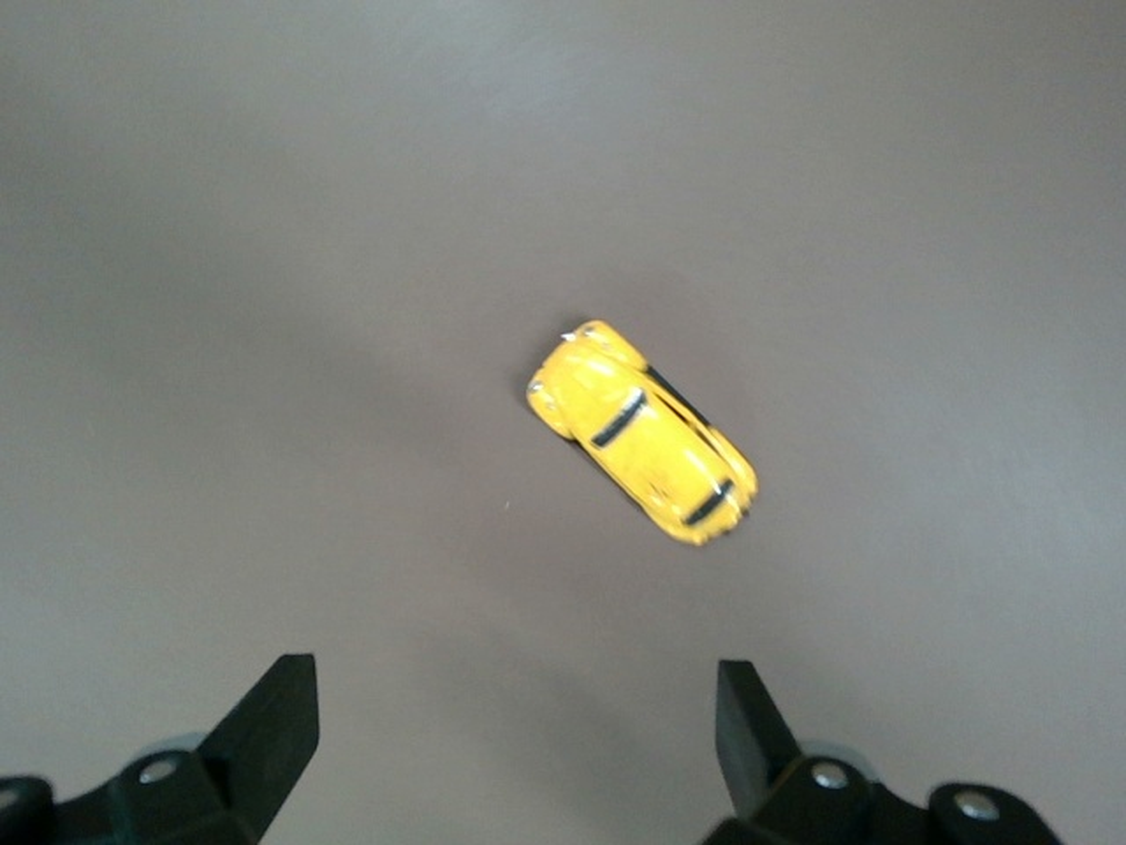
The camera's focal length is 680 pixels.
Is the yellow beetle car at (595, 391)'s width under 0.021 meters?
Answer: No
